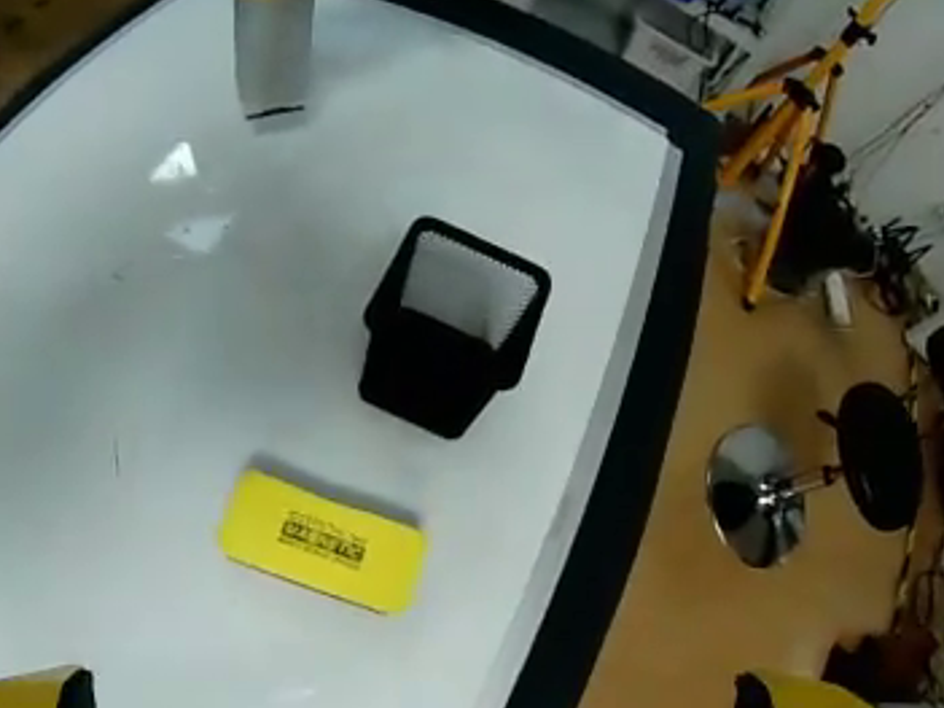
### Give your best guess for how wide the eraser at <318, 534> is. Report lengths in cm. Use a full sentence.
The true width of the eraser at <318, 534> is 4.9 centimeters.

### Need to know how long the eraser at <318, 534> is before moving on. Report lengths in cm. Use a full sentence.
The length of the eraser at <318, 534> is about 11.0 centimeters.

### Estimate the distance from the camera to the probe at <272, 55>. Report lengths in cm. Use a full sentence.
The probe at <272, 55> is at a depth of 29.5 centimeters.

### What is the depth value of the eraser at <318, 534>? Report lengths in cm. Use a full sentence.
The eraser at <318, 534> sits 29.7 centimeters from the camera.

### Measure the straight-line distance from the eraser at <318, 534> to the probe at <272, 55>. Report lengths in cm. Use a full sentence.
The estimated distance from the probe at <272, 55> to the eraser at <318, 534> is 29.8 centimeters.

